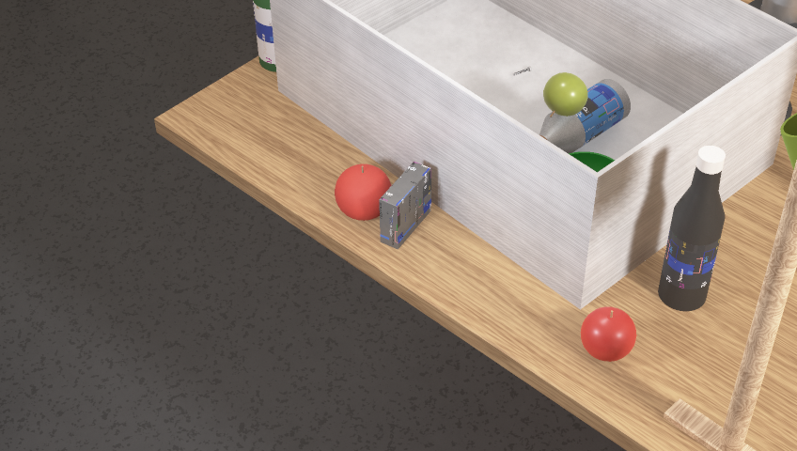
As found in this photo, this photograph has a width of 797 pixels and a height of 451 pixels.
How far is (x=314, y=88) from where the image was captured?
181.5 centimetres

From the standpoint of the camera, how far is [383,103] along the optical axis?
1.693 m

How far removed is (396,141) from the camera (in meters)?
1.716

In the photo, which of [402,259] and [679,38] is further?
[679,38]

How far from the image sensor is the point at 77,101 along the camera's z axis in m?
2.925

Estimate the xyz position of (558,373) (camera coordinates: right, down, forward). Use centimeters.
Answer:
(19.0, 17.5, 150.7)

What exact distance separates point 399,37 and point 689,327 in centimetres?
69.9

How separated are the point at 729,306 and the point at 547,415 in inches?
29.14

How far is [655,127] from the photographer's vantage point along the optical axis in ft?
5.990

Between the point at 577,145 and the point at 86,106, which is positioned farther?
the point at 86,106

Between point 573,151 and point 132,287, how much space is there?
108.5 centimetres

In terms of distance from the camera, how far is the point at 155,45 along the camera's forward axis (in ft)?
10.094

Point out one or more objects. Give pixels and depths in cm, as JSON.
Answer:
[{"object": "bottle", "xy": [694, 236], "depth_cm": 148.7}]

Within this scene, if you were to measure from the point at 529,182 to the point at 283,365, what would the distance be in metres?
0.957

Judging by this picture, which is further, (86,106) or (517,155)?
(86,106)

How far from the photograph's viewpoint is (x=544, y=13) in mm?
1972

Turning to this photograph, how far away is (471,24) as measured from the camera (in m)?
2.011

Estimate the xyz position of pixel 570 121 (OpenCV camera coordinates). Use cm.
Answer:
(23.6, -14.2, 174.3)
